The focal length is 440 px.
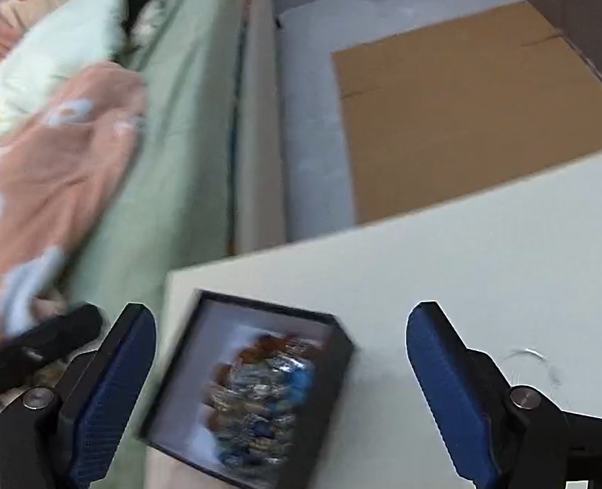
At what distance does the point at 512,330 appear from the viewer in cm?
25.8

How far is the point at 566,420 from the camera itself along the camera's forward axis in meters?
0.071

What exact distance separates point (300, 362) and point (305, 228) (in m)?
0.685

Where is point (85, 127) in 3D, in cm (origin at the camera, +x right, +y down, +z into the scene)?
(-31.8, -16.7, 57.0)

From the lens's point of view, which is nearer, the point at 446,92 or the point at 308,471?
the point at 308,471

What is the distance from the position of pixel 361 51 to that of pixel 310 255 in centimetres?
106.3

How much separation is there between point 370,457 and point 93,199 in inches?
16.77

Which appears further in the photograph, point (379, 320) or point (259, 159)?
point (259, 159)

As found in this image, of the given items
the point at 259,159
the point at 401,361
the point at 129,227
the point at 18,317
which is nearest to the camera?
the point at 401,361

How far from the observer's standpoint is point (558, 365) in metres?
0.232

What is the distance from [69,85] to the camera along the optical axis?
62.5 centimetres

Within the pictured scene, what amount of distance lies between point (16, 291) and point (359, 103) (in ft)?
3.095

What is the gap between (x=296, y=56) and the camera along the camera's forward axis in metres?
1.339

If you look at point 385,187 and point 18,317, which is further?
point 385,187

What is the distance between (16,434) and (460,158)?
3.074 ft

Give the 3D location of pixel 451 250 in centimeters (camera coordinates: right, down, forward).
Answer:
(11.0, 0.6, 30.6)

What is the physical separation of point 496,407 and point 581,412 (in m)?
0.199

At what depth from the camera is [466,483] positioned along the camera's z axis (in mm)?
219

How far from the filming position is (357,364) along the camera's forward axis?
0.289 metres

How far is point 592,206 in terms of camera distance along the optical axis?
272 millimetres

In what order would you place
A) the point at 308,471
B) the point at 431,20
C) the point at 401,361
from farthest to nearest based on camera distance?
the point at 431,20 > the point at 401,361 > the point at 308,471

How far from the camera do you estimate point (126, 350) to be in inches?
3.71

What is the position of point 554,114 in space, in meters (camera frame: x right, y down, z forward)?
(0.579, -0.276, 0.834)
